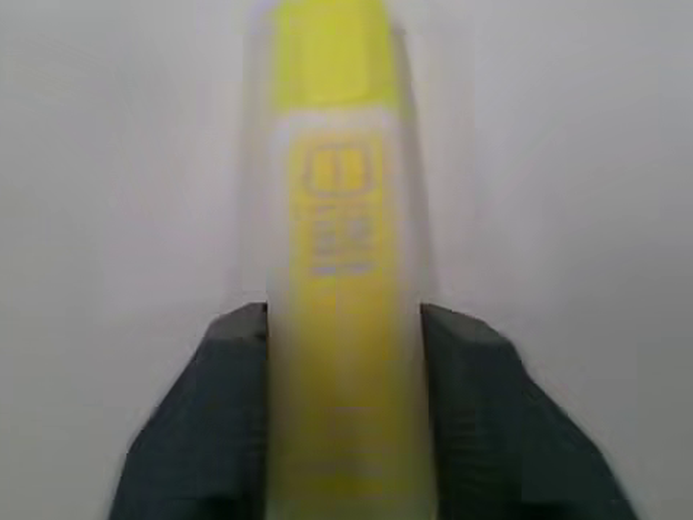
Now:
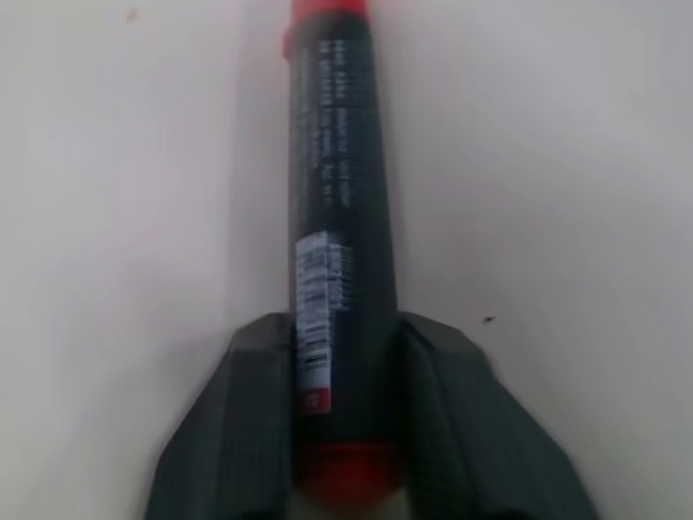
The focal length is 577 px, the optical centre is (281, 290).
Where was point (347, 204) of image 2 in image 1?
moved
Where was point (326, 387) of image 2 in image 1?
moved
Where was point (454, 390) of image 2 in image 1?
on the gripper
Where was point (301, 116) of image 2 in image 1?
moved
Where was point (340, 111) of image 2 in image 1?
moved
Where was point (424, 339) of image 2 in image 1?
on the gripper
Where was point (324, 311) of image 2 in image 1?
moved
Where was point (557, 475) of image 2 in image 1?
on the gripper
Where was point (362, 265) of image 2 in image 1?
moved
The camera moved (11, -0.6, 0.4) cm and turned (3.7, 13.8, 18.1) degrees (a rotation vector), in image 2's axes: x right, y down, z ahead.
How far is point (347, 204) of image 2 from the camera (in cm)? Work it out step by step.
Same point in image 1: it moved, so can't triangulate
Depth ≈ 9.4 cm
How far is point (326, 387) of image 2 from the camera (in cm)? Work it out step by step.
Same point in image 1: it moved, so can't triangulate
Depth ≈ 8.1 cm
